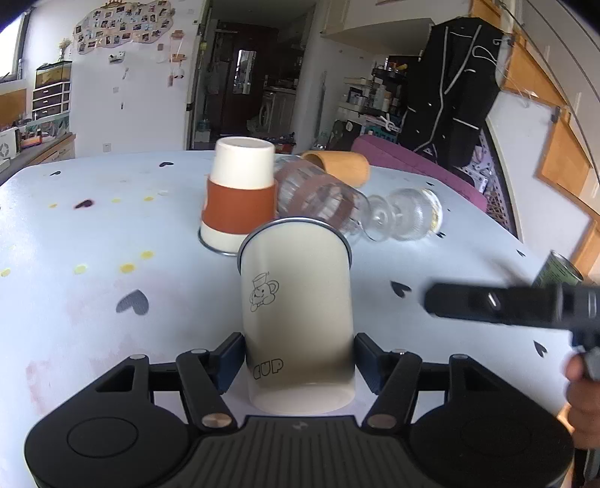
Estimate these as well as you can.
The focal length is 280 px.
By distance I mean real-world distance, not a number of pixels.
how far the point at (x=284, y=302) from the point at (x=252, y=63)
Reply in plain English.
My estimate is 4543 millimeters.
Please report the distance between the lens and the point at (x=366, y=206). Reply in plain English.
291 millimeters from the camera.
Let me know the depth of the point at (x=288, y=45). Reply in plain English.
About 2821 millimeters.
Of the point at (x=241, y=396) and the point at (x=284, y=302), which is a longer way from the camera? Reply in plain English.
Looks like the point at (x=241, y=396).
For my depth test, please say which of the point at (x=83, y=281) and the point at (x=345, y=316) is the farther object. Reply in plain English.
Looks like the point at (x=83, y=281).
Not the pixel distance, the real one: how far is the point at (x=288, y=45) from the point at (x=241, y=396)? Reply in plain English.
Roughly 4111 millimeters in a straight line.
Please report the distance between the lens and the point at (x=252, y=63). Reply in plain English.
Looks like 3307 millimeters.
